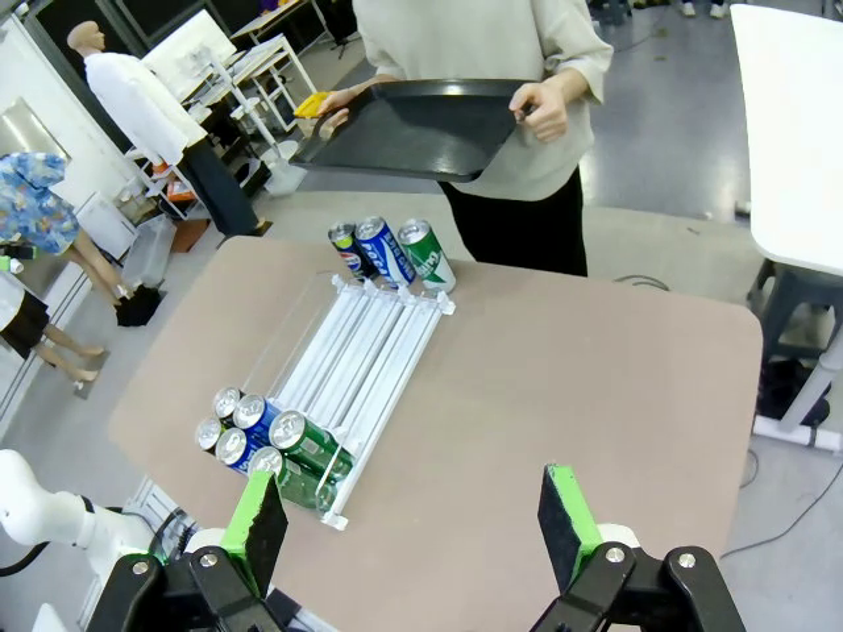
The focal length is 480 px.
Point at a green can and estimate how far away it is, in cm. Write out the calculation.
Position in the image: (303, 441)
Edge pixels: (300, 462), (322, 429)
Apparent size = √((322 - 300)² + (462 - 429)²) = 40 px
Real size ≈ 5.0 cm
Distance = focal length · real size / apparent size = 480 · 5.0 / 40 = 60.0 cm
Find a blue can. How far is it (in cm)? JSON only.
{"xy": [256, 414], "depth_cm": 59.1}
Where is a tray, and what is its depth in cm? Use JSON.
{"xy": [461, 125], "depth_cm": 69.5}
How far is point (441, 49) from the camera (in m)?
0.722
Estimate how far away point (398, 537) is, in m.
0.578
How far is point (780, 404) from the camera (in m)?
1.171
